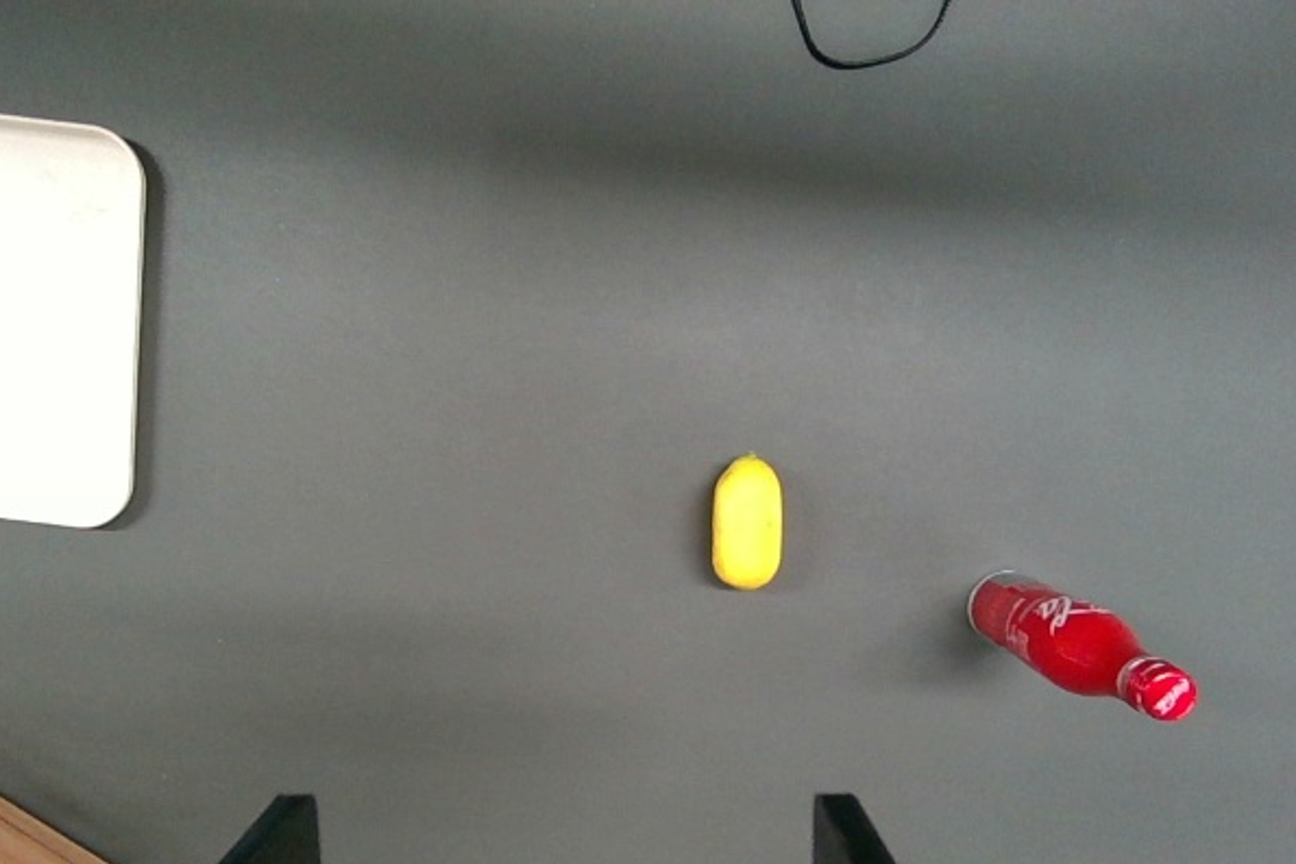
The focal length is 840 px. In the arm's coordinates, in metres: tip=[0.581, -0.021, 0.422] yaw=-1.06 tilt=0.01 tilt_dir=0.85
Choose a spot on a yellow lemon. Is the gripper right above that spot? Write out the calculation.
Yellow lemon: pixel (748, 523)
Spot straight below the gripper: (601, 529)
Error right in the picture ~ 0.093 m
Error up in the picture ~ 0.007 m
Picture right, in the arm's axes = (cos(yaw), sin(yaw)) = (cos(-1.06), sin(-1.06)) = (0.489, -0.872)
Picture up, in the arm's axes = (-sin(yaw), cos(yaw)) = (0.872, 0.489)
Move = error right * picture right + error up * picture up = 0.093 * (0.489, -0.872) + 0.007 * (0.872, 0.489) = (0.052, -0.078) m
New position = tip + move = (0.581, -0.021) + (0.052, -0.078) = (0.633, -0.099) m
Length of the move = sqrt(0.052**2 + (-0.078)**2) = 0.094 m
Lined up (within 0.02 m)? 0.094 >= 0.02, so no
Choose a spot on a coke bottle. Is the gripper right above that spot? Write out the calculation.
Coke bottle: pixel (1079, 647)
Spot straight below the gripper: (601, 529)
Error right in the picture ~ 0.263 m
Error up in the picture ~ -0.056 m
Picture right, in the arm's axes = (cos(yaw), sin(yaw)) = (cos(-1.06), sin(-1.06)) = (0.489, -0.872)
Picture up, in the arm's axes = (-sin(yaw), cos(yaw)) = (0.872, 0.489)
Move = error right * picture right + error up * picture up = 0.263 * (0.489, -0.872) + (-0.056) * (0.872, 0.489) = (0.080, -0.257) m
New position = tip + move = (0.581, -0.021) + (0.080, -0.257) = (0.661, -0.278) m
Length of the move = sqrt(0.080**2 + (-0.257)**2) = 0.269 m
Lined up (within 0.02 m)? 0.269 >= 0.02, so no
